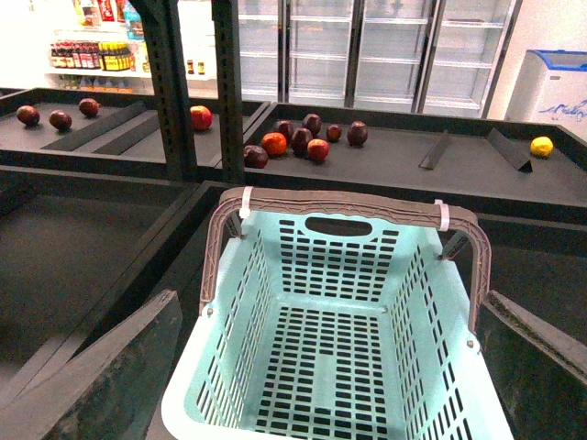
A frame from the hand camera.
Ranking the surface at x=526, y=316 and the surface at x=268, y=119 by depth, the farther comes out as the surface at x=268, y=119.
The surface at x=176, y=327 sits ten centimetres from the camera.
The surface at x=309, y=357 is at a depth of fifty-six centimetres.
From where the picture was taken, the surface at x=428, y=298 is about forty-seven centimetres away.
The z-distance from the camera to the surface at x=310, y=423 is forty-seven centimetres.
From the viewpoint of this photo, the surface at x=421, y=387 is forty-four centimetres away.
